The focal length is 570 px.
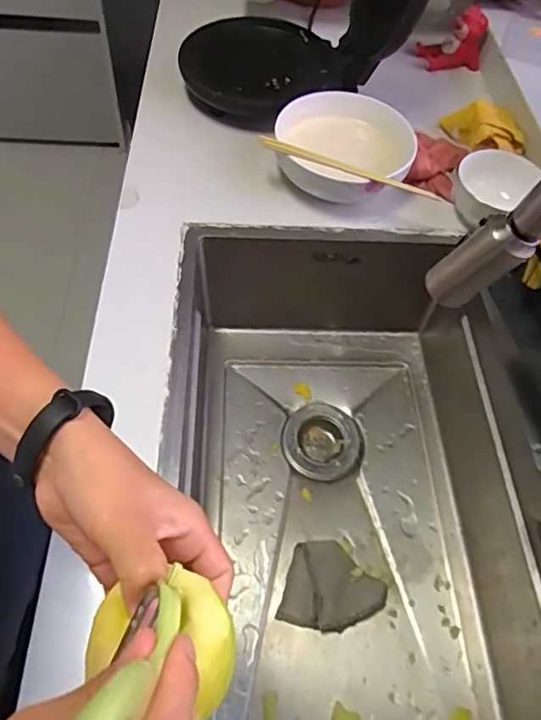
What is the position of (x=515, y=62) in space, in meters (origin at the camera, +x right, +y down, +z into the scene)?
(0.419, -0.508, 0.900)

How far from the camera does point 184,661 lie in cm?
23.2

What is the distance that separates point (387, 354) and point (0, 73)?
185.4 cm

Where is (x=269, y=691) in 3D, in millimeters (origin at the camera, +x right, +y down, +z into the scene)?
(-2, 353, 686)

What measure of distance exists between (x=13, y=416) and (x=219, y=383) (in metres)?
0.521

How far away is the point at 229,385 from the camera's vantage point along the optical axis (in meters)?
0.867

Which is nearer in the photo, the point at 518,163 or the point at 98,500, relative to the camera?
the point at 98,500

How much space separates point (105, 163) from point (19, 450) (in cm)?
200.1

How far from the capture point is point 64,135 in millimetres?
2014

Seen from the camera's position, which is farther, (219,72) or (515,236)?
(219,72)

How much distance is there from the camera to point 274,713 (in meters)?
0.676

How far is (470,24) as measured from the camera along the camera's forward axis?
94.5 cm

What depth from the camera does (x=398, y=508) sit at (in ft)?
2.617

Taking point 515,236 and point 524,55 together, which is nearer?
point 515,236

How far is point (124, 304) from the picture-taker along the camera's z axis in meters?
0.743

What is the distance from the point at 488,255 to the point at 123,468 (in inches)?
10.41

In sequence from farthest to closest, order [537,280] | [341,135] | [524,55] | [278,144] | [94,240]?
[94,240] → [524,55] → [341,135] → [278,144] → [537,280]

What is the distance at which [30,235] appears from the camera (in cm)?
223.8

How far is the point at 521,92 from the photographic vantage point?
94.2 centimetres

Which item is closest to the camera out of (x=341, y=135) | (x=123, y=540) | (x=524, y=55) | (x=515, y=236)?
(x=123, y=540)

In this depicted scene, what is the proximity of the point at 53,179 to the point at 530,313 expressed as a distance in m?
2.081

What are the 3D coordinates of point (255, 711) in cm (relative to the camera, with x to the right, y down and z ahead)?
(-1.6, 36.8, 67.6)

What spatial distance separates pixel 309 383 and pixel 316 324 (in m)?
0.108
